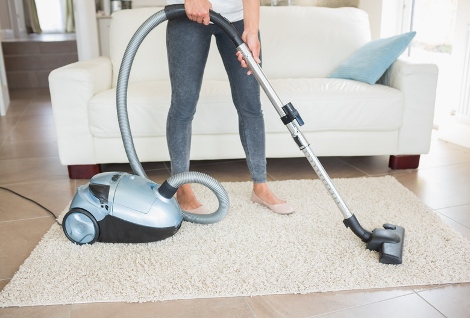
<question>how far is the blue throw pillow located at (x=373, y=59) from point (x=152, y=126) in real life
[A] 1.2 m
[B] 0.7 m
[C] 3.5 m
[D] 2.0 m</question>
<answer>[A] 1.2 m</answer>
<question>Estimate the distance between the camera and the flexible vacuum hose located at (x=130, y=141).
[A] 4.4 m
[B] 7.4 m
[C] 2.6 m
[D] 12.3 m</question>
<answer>[C] 2.6 m</answer>
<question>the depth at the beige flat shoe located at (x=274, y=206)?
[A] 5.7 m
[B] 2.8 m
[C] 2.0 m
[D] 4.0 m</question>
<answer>[B] 2.8 m</answer>
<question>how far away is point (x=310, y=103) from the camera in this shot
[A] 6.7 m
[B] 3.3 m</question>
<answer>[B] 3.3 m</answer>
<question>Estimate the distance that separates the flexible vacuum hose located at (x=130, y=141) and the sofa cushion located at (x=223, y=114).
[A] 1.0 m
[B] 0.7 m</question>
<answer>[B] 0.7 m</answer>
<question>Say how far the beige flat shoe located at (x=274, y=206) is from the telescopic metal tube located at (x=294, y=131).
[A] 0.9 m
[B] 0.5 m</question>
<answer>[B] 0.5 m</answer>
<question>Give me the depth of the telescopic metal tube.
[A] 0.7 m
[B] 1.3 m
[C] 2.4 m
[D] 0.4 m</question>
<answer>[C] 2.4 m</answer>
